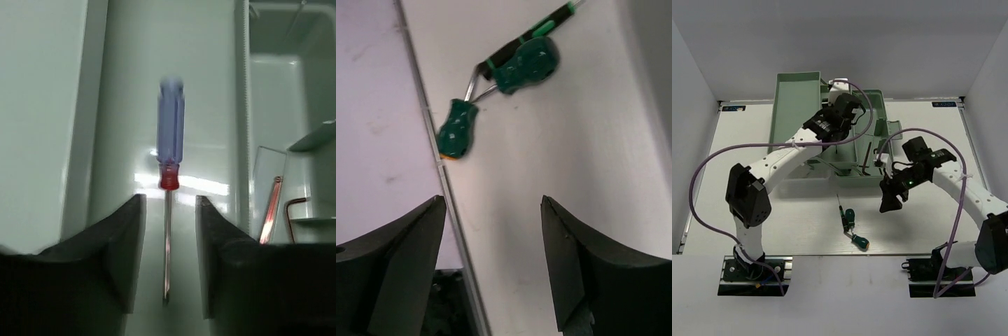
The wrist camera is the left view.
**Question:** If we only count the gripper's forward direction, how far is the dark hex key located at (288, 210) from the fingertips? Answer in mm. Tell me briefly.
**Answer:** It's 111 mm.

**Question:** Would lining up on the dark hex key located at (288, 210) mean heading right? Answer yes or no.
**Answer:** yes

